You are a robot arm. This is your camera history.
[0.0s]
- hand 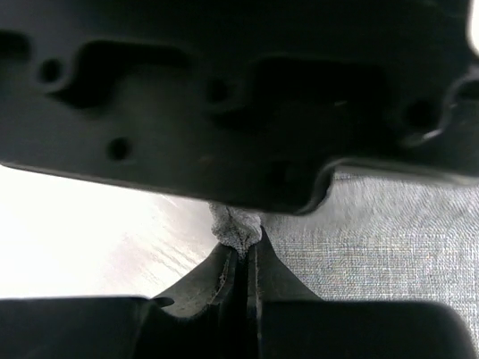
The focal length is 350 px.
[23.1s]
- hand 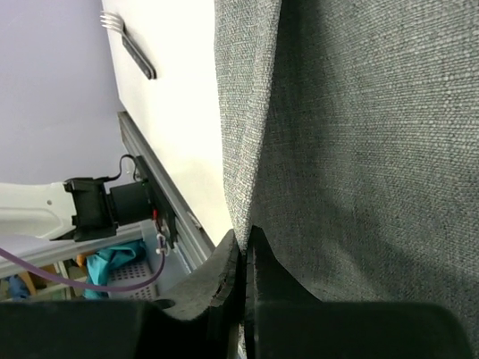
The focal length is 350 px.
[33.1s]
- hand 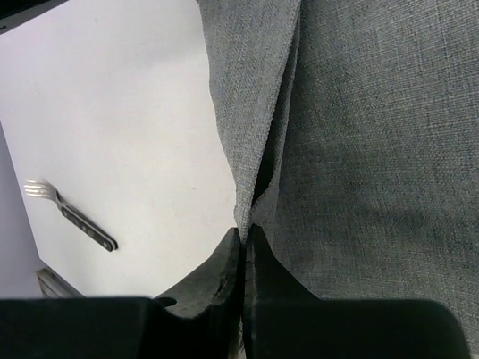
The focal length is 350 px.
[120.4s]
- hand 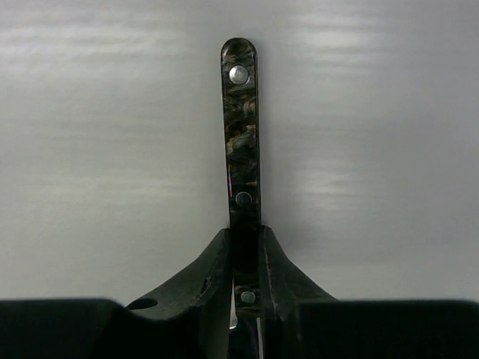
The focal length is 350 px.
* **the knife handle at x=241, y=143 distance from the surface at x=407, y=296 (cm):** 11
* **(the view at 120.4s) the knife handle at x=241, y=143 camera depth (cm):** 13
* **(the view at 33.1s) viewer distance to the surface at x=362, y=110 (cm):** 14
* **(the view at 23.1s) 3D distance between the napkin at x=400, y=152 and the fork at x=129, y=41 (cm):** 43
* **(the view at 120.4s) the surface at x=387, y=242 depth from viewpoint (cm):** 15
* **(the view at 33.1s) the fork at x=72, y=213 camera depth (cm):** 43
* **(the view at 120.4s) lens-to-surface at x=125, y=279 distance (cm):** 16
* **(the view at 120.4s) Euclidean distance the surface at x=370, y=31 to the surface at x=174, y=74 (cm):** 7
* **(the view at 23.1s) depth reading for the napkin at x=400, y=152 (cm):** 11
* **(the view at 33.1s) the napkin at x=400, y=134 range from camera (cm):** 14
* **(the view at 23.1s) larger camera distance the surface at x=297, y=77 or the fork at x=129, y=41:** fork at x=129, y=41
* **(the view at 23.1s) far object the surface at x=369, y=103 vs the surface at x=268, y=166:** surface at x=268, y=166
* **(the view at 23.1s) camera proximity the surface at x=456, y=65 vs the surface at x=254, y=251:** surface at x=456, y=65
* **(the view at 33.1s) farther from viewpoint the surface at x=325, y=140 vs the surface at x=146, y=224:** surface at x=146, y=224
